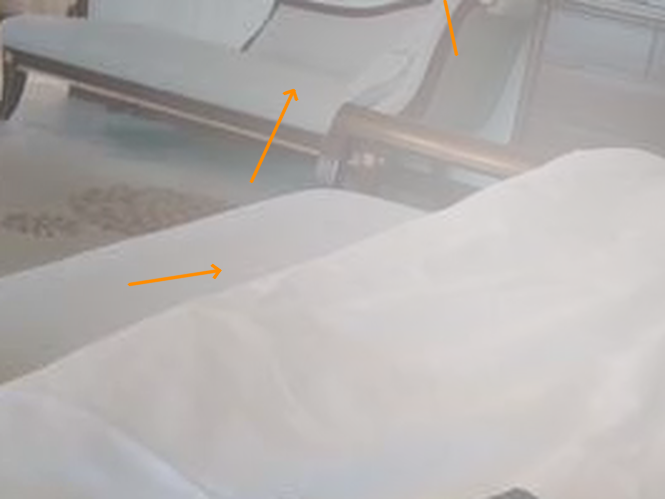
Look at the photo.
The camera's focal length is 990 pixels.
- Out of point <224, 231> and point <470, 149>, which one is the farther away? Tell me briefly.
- Point <470, 149> is farther.
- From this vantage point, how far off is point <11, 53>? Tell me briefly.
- It's roughly 3.78 m from the lens.
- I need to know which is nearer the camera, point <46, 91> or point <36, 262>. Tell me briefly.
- The nearer one is point <36, 262>.
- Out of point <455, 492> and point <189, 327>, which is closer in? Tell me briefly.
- Point <455, 492>, by the look of it.
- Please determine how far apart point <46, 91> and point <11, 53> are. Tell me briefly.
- Best guess: 0.68 m.
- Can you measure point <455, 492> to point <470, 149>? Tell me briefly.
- ~1.40 m
